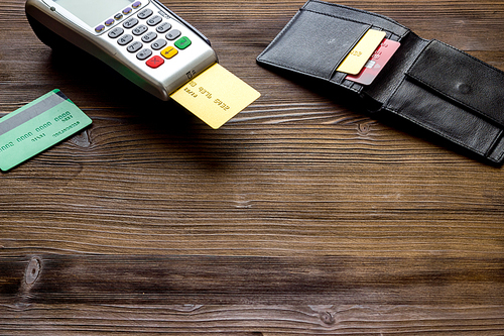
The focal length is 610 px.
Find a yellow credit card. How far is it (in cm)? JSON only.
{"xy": [216, 96], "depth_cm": 50.8}
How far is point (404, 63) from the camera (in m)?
0.557
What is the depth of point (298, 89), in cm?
56.7
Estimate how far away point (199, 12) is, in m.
0.623
